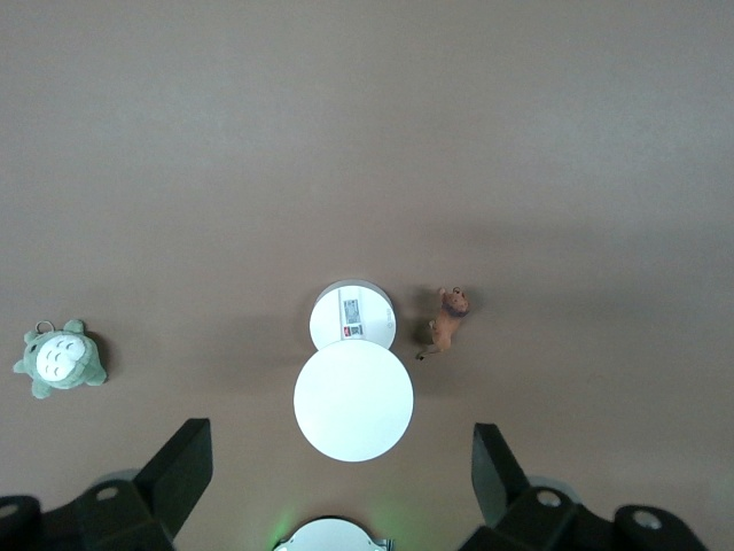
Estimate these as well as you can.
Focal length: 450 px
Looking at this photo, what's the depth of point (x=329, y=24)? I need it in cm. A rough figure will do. It's 55 cm away.
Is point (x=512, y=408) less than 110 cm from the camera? Yes
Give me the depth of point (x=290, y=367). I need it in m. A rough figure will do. About 0.66 m from the camera.
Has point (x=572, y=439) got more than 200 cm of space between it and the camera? No
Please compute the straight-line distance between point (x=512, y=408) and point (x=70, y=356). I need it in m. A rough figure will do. approx 0.63 m
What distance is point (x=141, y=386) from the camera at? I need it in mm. Approximately 656 mm.
